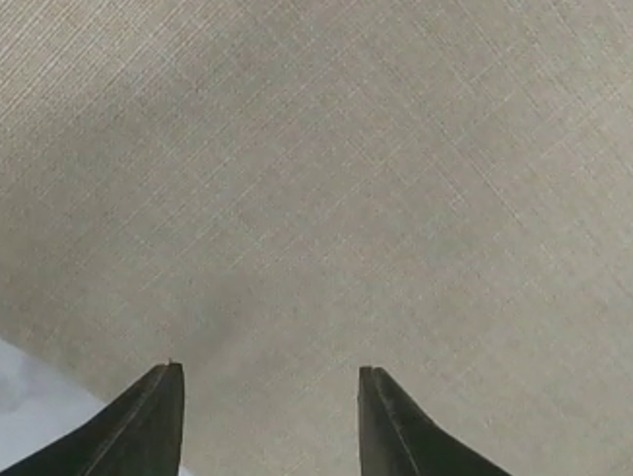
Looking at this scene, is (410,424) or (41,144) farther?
(41,144)

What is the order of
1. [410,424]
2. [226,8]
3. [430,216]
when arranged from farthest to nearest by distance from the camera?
1. [430,216]
2. [226,8]
3. [410,424]

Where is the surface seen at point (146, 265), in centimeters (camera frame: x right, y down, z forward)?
(-4.2, 0.7, 18.9)

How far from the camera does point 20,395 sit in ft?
0.653

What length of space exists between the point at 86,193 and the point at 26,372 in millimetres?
53

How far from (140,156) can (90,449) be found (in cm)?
9.6

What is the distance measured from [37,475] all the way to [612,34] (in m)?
0.156

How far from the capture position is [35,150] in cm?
17.7

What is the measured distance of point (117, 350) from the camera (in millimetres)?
196

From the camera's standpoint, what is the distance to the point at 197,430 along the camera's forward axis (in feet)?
0.678

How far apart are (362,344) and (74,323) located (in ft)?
0.246

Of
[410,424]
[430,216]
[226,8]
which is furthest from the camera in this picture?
[430,216]

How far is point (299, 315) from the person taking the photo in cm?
19.7

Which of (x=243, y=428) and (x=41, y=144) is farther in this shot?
(x=243, y=428)

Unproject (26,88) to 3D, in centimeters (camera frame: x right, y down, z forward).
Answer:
(-6.6, -3.4, 17.2)

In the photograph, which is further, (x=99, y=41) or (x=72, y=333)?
(x=72, y=333)

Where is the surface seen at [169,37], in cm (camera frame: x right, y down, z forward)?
(-3.3, -4.4, 17.2)

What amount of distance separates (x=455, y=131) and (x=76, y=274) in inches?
3.91

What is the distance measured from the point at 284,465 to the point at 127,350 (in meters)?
0.056

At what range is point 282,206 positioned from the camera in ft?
0.613

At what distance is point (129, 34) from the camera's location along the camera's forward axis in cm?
17.0

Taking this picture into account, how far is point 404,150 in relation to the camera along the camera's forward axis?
0.184 meters

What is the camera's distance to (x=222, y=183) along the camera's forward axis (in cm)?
18.4
